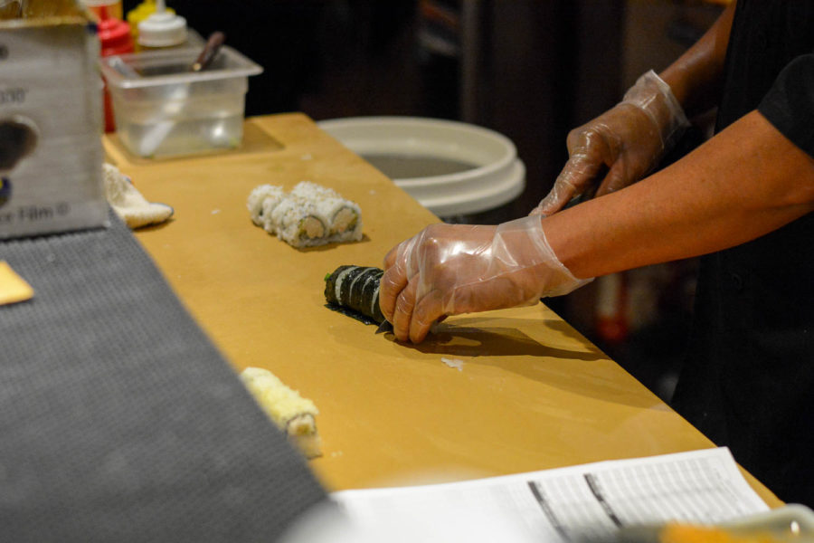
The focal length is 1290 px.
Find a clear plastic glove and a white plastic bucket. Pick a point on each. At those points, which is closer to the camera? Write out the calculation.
Clear plastic glove: pixel (468, 274), depth ≈ 116.6 cm
White plastic bucket: pixel (437, 160), depth ≈ 180.0 cm
Comparison: 116.6 < 180.0
Closer: clear plastic glove
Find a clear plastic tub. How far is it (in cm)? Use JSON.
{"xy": [178, 100], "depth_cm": 157.4}
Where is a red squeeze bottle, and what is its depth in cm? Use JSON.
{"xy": [112, 47], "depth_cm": 167.4}
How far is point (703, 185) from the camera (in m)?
1.104
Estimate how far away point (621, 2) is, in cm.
221.8
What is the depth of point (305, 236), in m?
1.348
